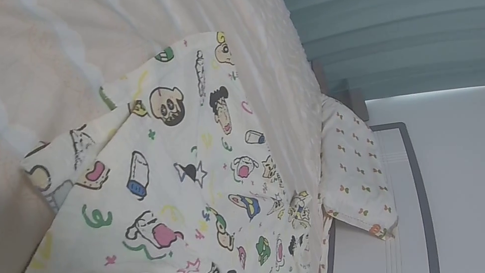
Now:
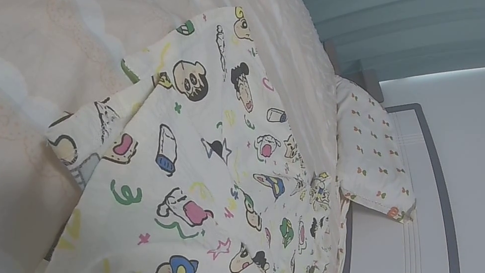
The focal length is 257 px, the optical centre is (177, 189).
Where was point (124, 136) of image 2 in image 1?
[97, 163]
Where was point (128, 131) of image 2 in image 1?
[100, 158]
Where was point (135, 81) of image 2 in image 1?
[112, 108]
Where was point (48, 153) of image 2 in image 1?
[25, 179]
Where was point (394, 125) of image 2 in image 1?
[378, 143]
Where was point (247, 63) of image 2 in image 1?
[226, 87]
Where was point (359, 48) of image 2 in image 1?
[346, 67]
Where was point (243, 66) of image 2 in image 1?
[223, 90]
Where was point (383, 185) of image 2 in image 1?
[365, 203]
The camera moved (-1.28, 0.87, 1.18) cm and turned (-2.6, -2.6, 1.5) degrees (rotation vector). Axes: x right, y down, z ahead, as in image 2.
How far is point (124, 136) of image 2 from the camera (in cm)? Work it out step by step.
Match in image 1: (97, 163)
Lens distortion: small
With the camera's turn undone = (97, 163) rotated by (2.6, 2.6, -1.5) degrees = (108, 154)
Parallax in y = 154 − 136 = 18 px
Pixels from centre = 154 − 189 = -35 px
Depth = (focal length × move down − pixels from centre × move ahead) ÷ parallax = (257 × 0.87 − (-35) × 1.18) ÷ 18 = (223.59 − (-41.3)) ÷ 18 = 264.89 ÷ 18 = 14.7 cm
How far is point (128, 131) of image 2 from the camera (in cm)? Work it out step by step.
Match in image 1: (100, 158)
Lens distortion: small
With the camera's turn undone = (100, 158) rotated by (2.6, 2.6, -1.5) degrees = (111, 148)
Parallax in x = 111 − 128 = -17 px
Pixels from centre = 111 − 177 = -66 px
Depth = (focal length × move right − pixels from centre × move ahead) ÷ parallax = (257 × (-1.28) − (-66) × 1.18) ÷ (-17) = (-328.96 − (-77.88)) ÷ (-17) = -251.08 ÷ (-17) = 14.8 cm
